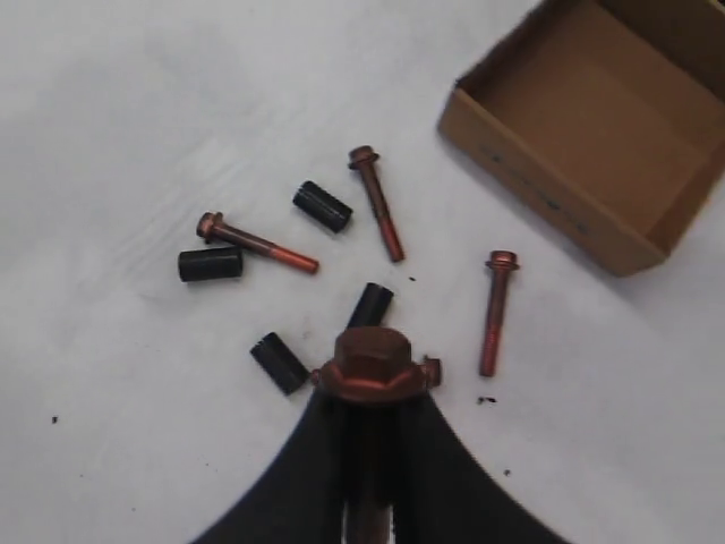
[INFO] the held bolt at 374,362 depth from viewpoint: 99 mm.
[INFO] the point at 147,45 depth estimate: 350 mm.
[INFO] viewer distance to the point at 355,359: 100 mm.
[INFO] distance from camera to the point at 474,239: 339 mm.
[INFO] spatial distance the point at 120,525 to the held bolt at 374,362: 276 mm.
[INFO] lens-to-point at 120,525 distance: 302 mm.
